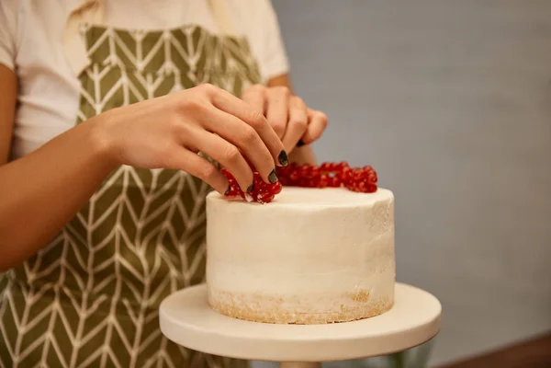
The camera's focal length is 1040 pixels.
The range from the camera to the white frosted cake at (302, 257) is 91.4 cm.
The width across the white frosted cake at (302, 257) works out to 16.6 cm.
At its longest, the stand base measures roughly 23.2 cm.
